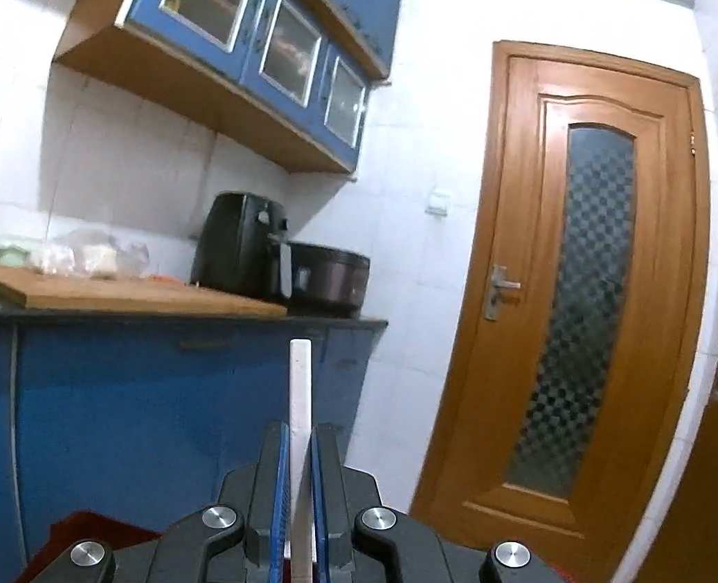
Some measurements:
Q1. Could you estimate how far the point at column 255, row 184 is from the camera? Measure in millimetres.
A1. Roughly 1537 millimetres.

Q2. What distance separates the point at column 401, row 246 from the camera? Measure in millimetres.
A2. Roughly 1533 millimetres.

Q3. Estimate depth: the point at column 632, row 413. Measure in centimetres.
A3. Roughly 117.4 centimetres.

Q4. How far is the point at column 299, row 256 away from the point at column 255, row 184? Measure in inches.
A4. Roughly 15.1 inches.

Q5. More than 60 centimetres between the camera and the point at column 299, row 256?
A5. Yes.

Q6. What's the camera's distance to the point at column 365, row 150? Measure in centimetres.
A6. Roughly 160.5 centimetres.

